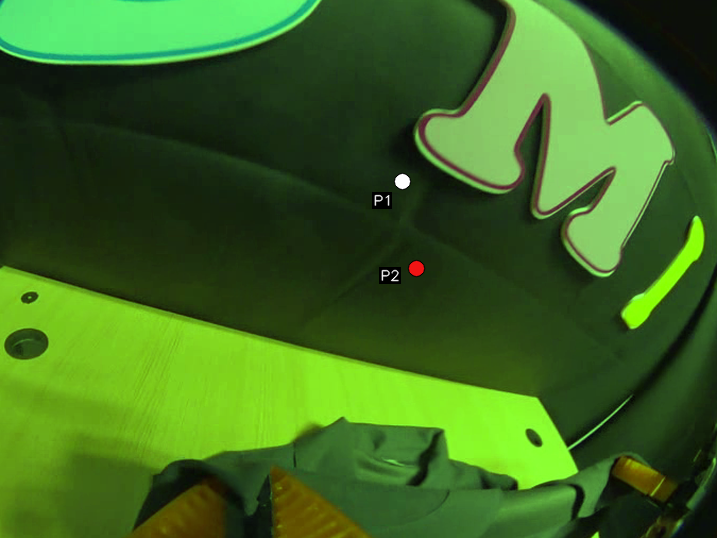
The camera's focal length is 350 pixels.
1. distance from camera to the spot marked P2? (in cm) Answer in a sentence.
The depth of the spot marked P2 is 35.8 centimeters.
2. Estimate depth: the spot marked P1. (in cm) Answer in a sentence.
The range from the camera to the spot marked P1 is 28.9 centimeters.
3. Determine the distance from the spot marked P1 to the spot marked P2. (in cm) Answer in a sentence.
The spot marked P1 and the spot marked P2 sit about 11.1 centimeters from each other.
